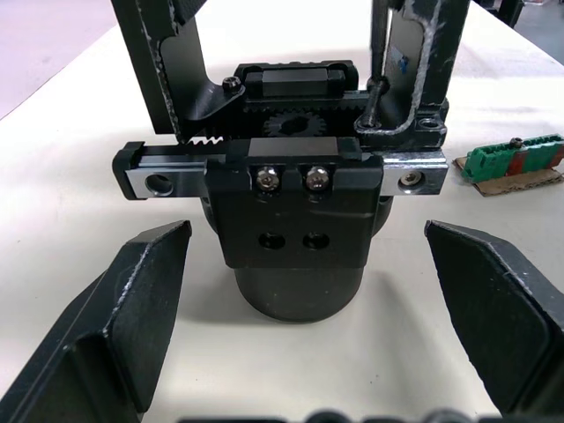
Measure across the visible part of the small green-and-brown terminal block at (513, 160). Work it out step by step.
True size ≈ 1.6 cm
Opposite edges: (510, 142), (516, 174)
Apparent size = √((516 - 510)² + (174 - 142)²) = 33 px
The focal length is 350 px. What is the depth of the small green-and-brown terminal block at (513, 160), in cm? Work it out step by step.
Distance = focal length × true size / apparent size = 350 × 1.6 / 33 = 17.0 cm
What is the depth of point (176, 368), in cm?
10.7
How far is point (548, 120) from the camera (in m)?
0.189
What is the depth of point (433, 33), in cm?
6.4
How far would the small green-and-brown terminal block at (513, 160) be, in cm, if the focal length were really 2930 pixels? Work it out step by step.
Distance = focal length × true size / apparent size = 2930 × 1.6 / 33 = 142.1 cm
